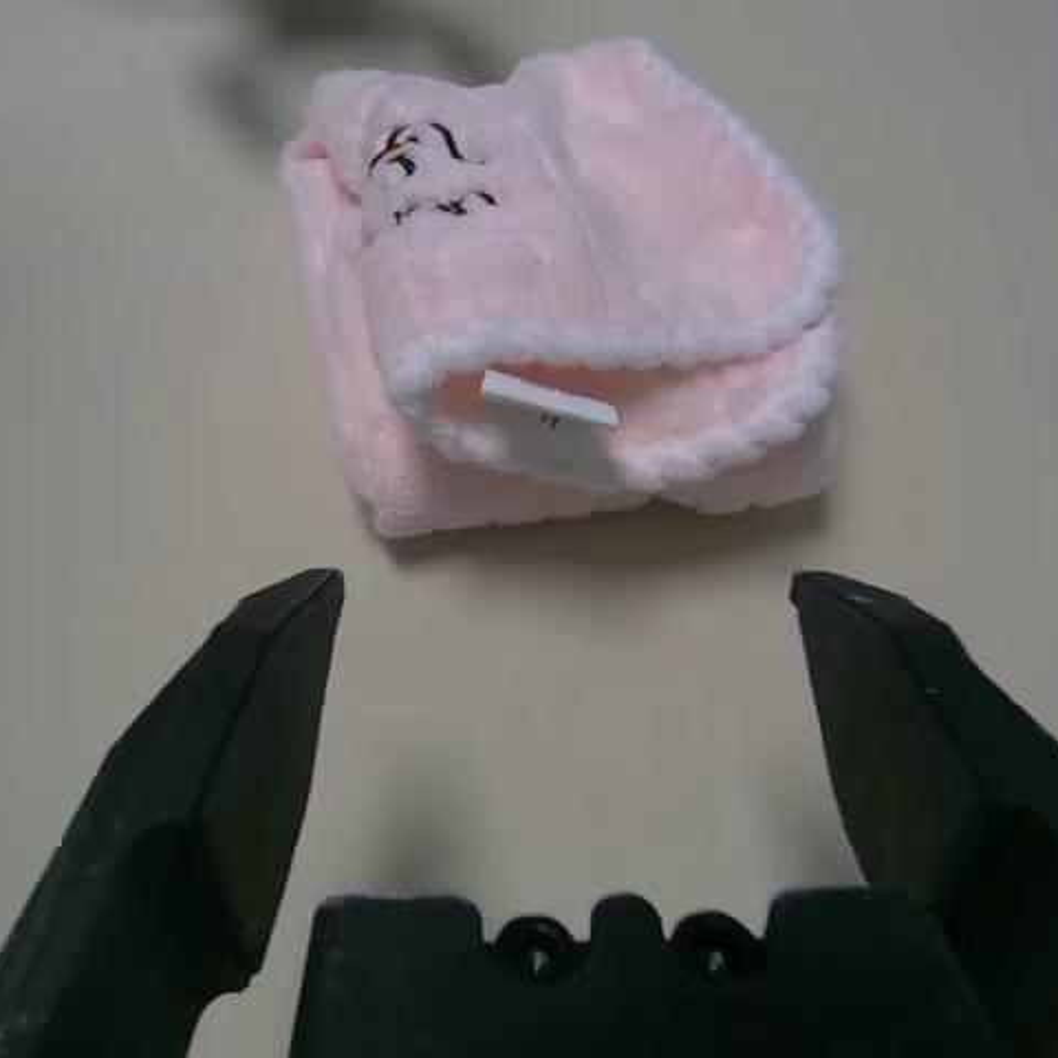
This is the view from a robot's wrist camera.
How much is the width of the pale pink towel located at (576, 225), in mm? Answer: 126 mm
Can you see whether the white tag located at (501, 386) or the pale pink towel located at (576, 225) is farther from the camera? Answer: the pale pink towel
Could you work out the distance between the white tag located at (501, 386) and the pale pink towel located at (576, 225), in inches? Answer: 2.0 in
